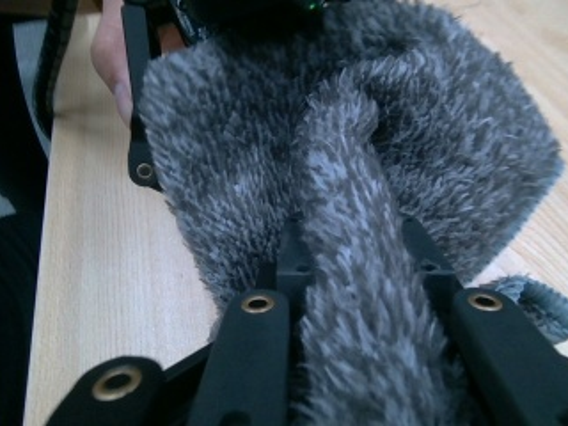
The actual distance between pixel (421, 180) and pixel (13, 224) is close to 13.5 in.
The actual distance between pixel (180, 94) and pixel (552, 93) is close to 12.1 in.
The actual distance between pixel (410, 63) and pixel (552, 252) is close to 6.9 in.
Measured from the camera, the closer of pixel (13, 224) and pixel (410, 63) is pixel (410, 63).
